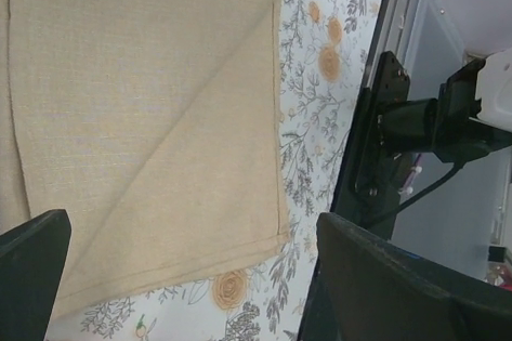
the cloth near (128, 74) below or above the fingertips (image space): above
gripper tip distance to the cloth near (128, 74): 17.3 centimetres
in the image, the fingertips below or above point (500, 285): above
